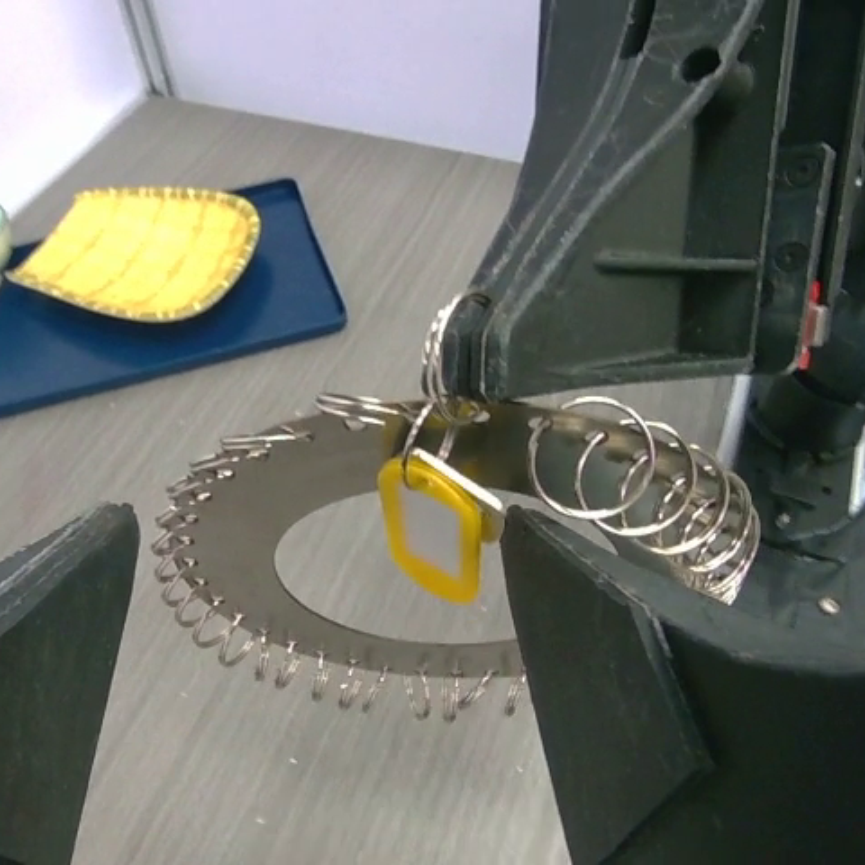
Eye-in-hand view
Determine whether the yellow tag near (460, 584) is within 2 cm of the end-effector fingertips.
Nope.
